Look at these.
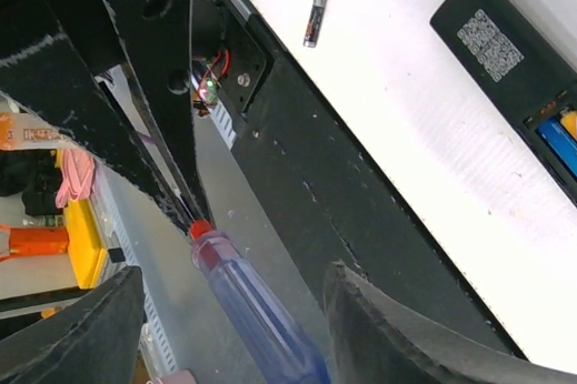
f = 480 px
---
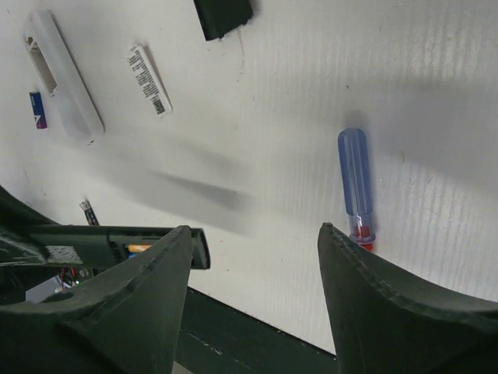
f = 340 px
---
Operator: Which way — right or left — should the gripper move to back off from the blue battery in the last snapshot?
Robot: right
